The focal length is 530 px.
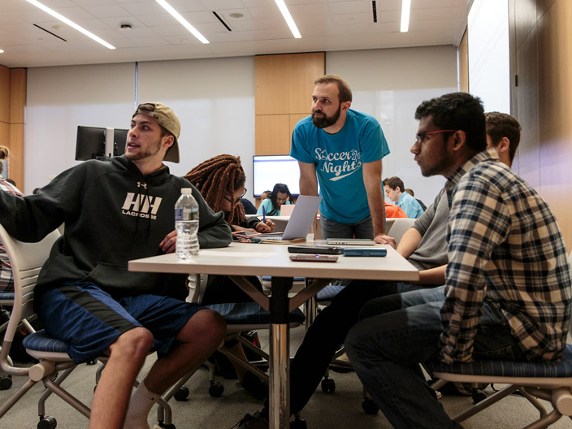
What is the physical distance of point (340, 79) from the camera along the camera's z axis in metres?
2.80

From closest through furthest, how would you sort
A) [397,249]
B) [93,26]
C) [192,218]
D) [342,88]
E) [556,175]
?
[192,218], [397,249], [342,88], [556,175], [93,26]

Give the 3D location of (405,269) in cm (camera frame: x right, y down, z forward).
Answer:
(26, 12, 119)

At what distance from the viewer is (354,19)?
288 inches

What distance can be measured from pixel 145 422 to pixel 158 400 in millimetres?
176

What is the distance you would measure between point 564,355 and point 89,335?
1250 mm

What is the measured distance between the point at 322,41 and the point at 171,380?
7467mm

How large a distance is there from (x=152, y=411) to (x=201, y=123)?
7.35 metres

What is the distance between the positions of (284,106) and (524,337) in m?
7.75

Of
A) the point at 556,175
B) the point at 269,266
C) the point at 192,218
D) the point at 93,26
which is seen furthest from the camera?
the point at 93,26

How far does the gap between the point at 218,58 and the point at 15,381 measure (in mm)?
7405

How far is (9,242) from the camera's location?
160 cm

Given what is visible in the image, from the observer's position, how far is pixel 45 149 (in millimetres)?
9472

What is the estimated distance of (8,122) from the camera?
9553 mm

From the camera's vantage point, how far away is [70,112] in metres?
9.45

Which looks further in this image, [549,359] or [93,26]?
[93,26]

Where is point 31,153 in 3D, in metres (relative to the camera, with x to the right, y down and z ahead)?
(-4.67, -1.11, 9.50)

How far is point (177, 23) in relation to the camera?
732cm

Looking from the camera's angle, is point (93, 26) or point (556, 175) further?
point (93, 26)

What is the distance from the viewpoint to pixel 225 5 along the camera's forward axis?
264 inches

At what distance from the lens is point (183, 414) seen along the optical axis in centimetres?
223

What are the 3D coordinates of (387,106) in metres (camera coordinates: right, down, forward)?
(1.62, -1.75, 8.70)

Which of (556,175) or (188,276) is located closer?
(188,276)
